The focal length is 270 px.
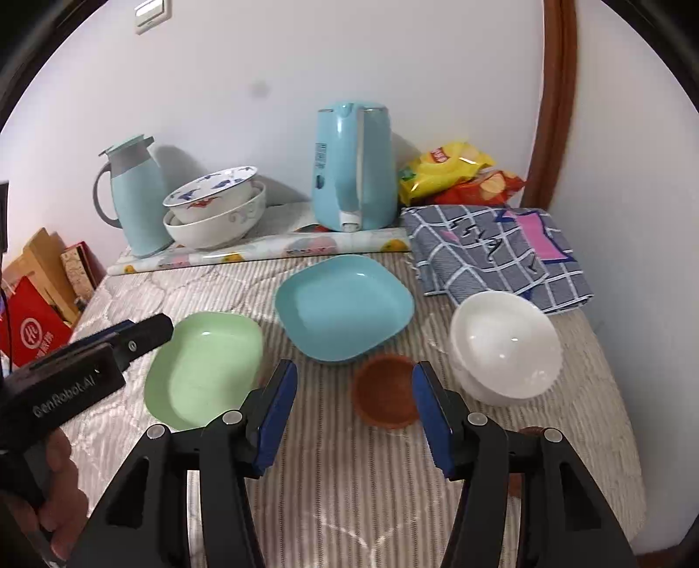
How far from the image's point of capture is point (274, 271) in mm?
380

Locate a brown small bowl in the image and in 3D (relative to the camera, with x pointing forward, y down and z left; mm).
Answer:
(384, 389), at (246, 87, -29)

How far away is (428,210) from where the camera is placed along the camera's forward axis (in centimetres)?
35.9

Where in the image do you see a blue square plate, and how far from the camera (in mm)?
(344, 306), 323 mm

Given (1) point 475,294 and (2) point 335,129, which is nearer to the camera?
(1) point 475,294

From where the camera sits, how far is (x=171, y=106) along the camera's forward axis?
343mm

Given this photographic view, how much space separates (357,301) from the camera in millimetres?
326

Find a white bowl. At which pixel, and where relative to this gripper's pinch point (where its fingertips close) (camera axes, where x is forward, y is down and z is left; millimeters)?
(507, 345), offset (128, 16, -166)

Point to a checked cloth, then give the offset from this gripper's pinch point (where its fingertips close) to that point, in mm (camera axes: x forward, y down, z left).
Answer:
[498,253], offset (207, -99, -201)

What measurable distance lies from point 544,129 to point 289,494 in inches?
29.35

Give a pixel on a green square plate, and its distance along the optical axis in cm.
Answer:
[205,367], 26.8 cm

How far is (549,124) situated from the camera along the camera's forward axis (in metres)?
0.369

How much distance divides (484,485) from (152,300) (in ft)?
1.556

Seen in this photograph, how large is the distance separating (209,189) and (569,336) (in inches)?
26.45

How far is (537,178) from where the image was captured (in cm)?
47.2

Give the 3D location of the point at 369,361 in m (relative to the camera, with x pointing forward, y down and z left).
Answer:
(0.246, 0.060, -0.014)

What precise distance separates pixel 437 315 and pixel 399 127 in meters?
0.370

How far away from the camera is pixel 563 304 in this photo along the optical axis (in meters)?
0.294

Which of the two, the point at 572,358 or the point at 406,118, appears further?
the point at 406,118

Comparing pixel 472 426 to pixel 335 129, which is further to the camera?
pixel 335 129

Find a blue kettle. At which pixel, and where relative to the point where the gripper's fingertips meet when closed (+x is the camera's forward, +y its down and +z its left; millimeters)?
(349, 170), offset (170, -190, 7)

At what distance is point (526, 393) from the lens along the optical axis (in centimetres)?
19.0

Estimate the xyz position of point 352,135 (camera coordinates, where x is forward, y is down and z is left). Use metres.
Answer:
(0.279, -0.193, 0.002)
